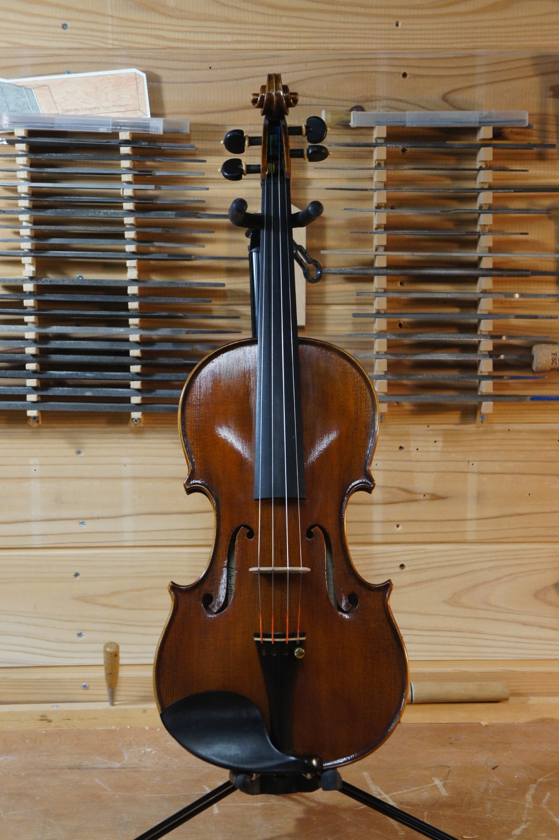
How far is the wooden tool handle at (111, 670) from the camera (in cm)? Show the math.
Edges: (112, 641), (111, 706)
Real span ≈ 6.3 cm
Span in the image = sqrt((112 - 111)^2 + (706 - 641)^2) = 65 px
Focal length ≈ 1910 px
Distance from the camera = focal length * real span / span in the image = 1910 * 6.3 / 65 = 185.1 cm
